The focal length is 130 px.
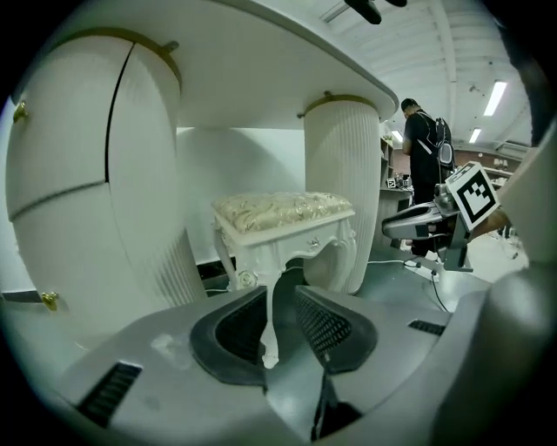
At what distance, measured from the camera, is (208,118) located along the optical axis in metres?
0.383

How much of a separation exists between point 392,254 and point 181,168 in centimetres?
126.4

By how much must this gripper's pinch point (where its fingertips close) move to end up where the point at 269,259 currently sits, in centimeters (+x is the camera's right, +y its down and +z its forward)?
(-2.4, -0.4, 6.2)

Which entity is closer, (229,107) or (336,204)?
(336,204)

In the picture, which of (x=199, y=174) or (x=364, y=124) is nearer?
(x=364, y=124)

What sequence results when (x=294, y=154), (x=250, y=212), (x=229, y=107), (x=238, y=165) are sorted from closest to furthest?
1. (x=250, y=212)
2. (x=229, y=107)
3. (x=238, y=165)
4. (x=294, y=154)

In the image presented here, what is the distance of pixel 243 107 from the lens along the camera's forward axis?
353 millimetres

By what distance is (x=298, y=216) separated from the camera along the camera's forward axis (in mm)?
186

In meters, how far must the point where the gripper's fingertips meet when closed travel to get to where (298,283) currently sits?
0.518

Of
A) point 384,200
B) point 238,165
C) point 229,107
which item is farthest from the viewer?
point 384,200

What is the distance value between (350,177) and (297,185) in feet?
1.389

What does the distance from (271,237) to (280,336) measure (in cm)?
38.4

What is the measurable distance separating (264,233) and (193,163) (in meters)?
0.537

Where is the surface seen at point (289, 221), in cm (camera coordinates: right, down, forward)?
(1.1, -0.1, 18.1)

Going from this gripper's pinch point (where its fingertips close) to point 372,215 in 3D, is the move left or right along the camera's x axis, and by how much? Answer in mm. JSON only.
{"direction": "right", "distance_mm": 297}

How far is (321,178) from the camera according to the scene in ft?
1.305

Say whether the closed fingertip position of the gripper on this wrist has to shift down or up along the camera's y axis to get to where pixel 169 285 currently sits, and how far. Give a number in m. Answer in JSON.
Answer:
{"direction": "down", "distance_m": 0.052}

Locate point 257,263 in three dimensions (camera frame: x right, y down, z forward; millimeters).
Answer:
(-32, 54, 169)

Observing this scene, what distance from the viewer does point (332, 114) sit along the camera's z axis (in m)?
0.304

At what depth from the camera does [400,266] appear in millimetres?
579

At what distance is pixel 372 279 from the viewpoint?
0.532 m

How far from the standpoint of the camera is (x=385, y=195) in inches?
33.06

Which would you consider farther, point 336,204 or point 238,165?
point 238,165

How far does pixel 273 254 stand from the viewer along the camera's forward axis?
0.175 m

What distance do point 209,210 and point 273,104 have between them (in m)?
0.494

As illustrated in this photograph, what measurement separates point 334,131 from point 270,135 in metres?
0.402

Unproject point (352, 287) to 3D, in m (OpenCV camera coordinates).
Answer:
(0.278, 0.253, 0.449)
